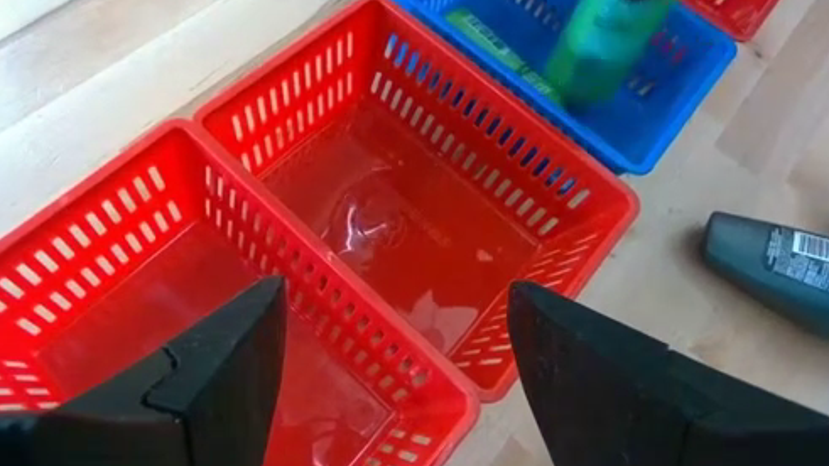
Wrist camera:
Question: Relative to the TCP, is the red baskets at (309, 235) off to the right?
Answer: No.

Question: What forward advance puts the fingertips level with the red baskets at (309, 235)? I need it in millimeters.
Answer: 82

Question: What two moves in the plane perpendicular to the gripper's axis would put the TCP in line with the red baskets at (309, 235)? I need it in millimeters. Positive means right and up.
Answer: [-24, -20]

